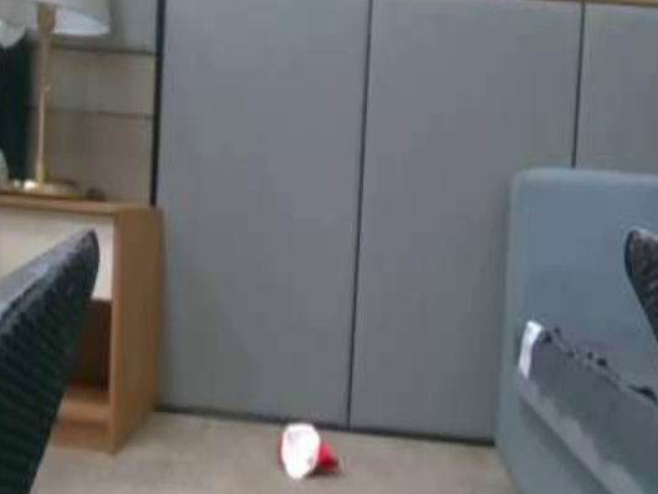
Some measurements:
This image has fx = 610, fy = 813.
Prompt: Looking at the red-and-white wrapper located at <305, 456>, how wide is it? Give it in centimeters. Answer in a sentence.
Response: It's about 11 cm across.

